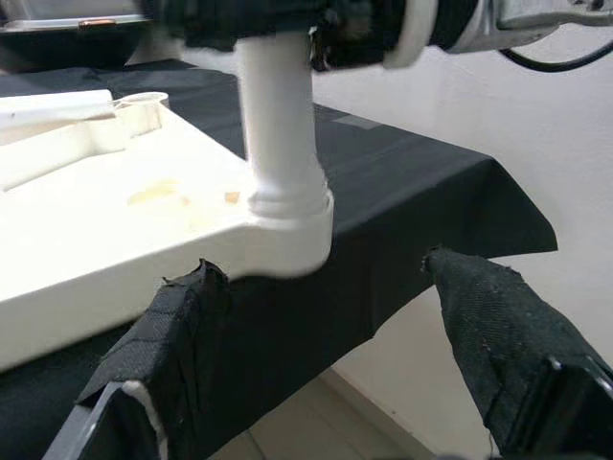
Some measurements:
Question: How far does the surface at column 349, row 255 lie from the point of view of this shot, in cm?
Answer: 27.3 cm

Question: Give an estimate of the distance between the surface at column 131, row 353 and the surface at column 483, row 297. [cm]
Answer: 6.7 cm

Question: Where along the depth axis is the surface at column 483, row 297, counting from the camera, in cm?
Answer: 7.8 cm

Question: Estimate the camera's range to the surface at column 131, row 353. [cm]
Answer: 6.6 cm

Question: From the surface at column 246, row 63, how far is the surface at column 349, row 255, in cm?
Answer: 14.5 cm

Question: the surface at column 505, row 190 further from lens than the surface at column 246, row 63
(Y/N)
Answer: Y

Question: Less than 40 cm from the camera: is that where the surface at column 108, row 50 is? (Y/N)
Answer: N

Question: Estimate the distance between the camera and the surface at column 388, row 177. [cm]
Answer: 34.6 cm

